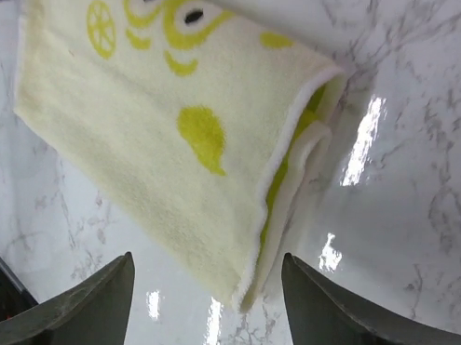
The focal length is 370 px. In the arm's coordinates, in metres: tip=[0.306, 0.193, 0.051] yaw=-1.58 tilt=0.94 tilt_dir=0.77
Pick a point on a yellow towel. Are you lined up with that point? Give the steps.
Yellow towel: at (179, 101)
Going straight down, the gripper lands at: (243, 249)
Error right in the picture ≈ -0.039 m
Error up in the picture ≈ 0.066 m
Picture right, in the arm's axes = (cos(yaw), sin(yaw)) = (cos(-1.58), sin(-1.58)) = (-0.009, -1.000)
Picture up, in the arm's axes = (-sin(yaw), cos(yaw)) = (1.000, -0.009)
Move = error right × picture right + error up × picture up = -0.039 × (-0.009, -1.000) + 0.066 × (1.000, -0.009) = (0.066, 0.038) m
Target = tip + move = (0.306, 0.193) + (0.066, 0.038) = (0.372, 0.231) m
Length of the move = √(0.066² + 0.038²) = 0.076 m
Lined up (within 0.02 m)? 0.076 ≥ 0.02, so no
